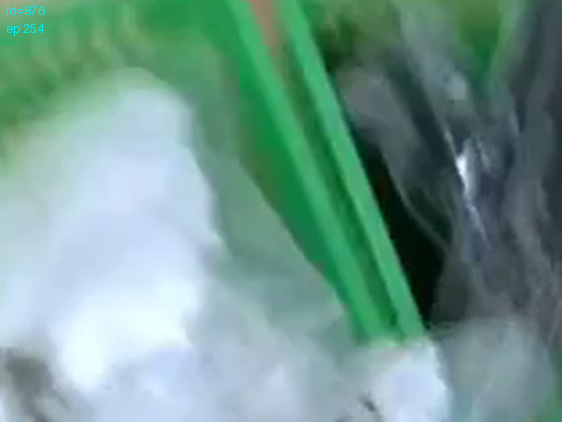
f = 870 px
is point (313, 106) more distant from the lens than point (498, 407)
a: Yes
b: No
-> a
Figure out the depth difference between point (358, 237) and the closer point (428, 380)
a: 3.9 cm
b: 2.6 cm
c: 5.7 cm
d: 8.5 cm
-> b
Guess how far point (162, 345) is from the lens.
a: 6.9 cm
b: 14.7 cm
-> b
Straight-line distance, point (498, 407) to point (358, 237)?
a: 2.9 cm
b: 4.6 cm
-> b
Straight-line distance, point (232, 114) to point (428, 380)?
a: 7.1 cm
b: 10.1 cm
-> a
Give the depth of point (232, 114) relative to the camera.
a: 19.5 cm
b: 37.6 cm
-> a
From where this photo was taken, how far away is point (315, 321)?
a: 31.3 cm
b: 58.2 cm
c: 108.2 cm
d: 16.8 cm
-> d
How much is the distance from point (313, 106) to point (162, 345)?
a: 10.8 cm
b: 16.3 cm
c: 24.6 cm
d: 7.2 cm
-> d
